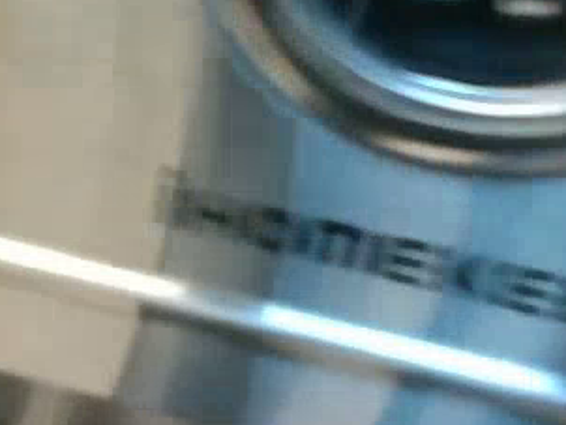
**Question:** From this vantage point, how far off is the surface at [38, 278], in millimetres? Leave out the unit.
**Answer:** 97

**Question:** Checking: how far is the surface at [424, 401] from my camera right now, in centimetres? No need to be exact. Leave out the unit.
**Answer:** 10

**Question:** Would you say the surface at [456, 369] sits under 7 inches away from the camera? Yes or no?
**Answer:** yes

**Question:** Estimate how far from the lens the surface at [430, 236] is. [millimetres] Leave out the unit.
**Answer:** 90

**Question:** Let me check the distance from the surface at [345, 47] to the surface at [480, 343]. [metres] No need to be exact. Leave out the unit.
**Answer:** 0.03

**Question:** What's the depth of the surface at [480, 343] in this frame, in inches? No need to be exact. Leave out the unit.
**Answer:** 4

